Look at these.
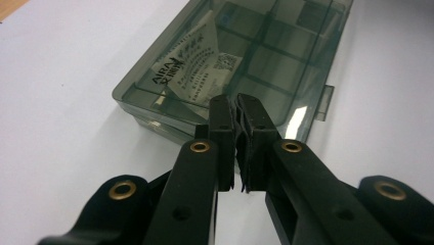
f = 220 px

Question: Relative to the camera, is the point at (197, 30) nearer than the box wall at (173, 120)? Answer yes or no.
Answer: no

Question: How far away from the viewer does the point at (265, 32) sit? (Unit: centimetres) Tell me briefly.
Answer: Close to 25.4 centimeters.

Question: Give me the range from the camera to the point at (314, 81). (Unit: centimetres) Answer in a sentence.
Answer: The camera is 18.7 centimeters from the point at (314, 81).

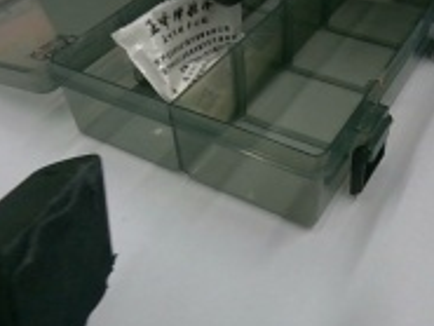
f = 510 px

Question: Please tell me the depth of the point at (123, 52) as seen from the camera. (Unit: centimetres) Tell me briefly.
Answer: Maybe 26.4 centimeters.

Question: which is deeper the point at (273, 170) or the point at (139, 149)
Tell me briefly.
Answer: The point at (139, 149), I'd say.

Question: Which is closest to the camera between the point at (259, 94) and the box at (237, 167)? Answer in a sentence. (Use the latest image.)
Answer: The box at (237, 167) is nearer the lens.

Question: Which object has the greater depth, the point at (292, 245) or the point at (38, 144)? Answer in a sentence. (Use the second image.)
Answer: The point at (38, 144) is more distant.

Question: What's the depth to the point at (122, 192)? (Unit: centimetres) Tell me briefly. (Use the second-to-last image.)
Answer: Estimated at 6.0 centimeters.

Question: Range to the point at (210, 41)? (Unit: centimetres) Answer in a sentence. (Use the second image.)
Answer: It's roughly 27.4 centimeters from the lens.

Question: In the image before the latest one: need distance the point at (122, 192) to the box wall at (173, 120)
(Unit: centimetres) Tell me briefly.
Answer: roughly 9.3 centimeters

